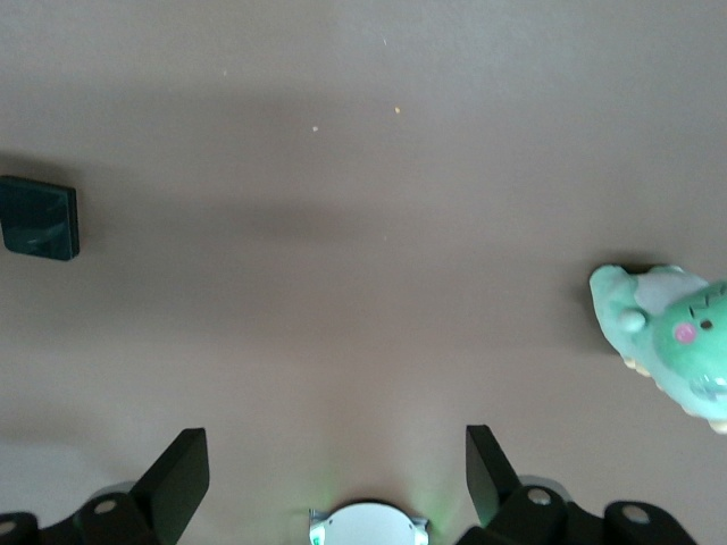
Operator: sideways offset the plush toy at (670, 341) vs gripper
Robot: 28.1cm to the right
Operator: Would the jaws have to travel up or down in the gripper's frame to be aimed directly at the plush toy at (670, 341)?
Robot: down
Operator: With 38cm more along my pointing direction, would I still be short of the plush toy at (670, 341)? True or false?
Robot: false
